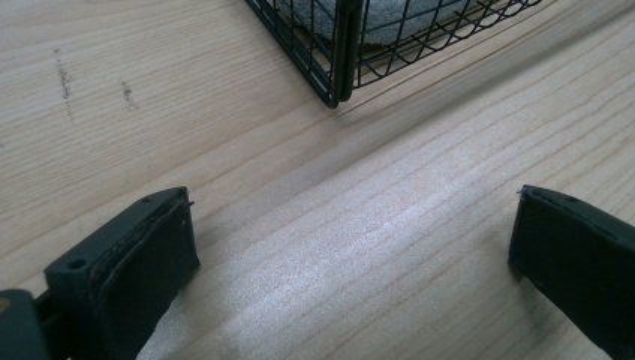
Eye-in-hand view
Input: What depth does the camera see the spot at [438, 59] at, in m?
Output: The distance between the lens and the spot at [438, 59] is 0.131 m.
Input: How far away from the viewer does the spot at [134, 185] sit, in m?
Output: The distance from the camera to the spot at [134, 185] comes out to 0.107 m.
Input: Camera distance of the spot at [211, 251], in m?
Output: Relative to the camera, the spot at [211, 251] sits at a depth of 0.097 m.
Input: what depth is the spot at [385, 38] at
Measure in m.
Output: Measured from the camera, the spot at [385, 38] is 0.127 m away.
